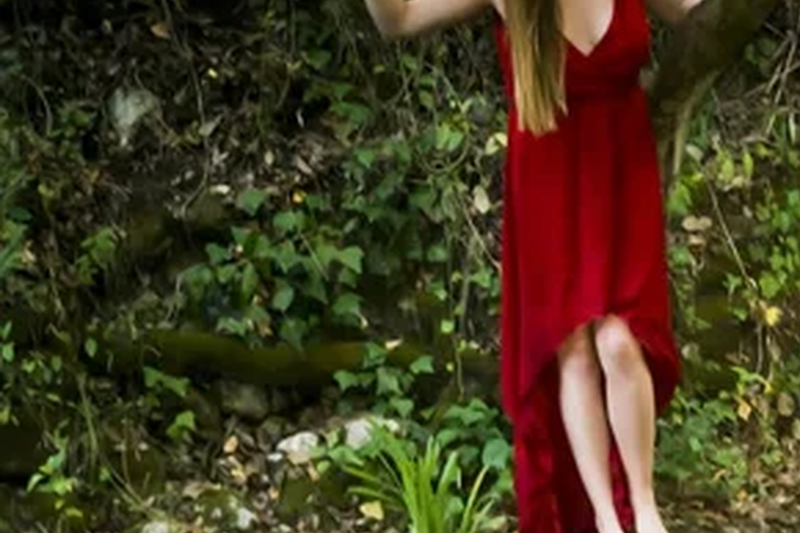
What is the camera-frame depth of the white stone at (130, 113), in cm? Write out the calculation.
Edges: (127, 86), (127, 148)
Actual size across the view ≈ 19.2 cm
Apparent size = 148 − 86 = 62 px
Focal length ≈ 2110 px
Depth = focal length × actual size / apparent size = 2110 × 19.2 / 62 = 653.4 cm
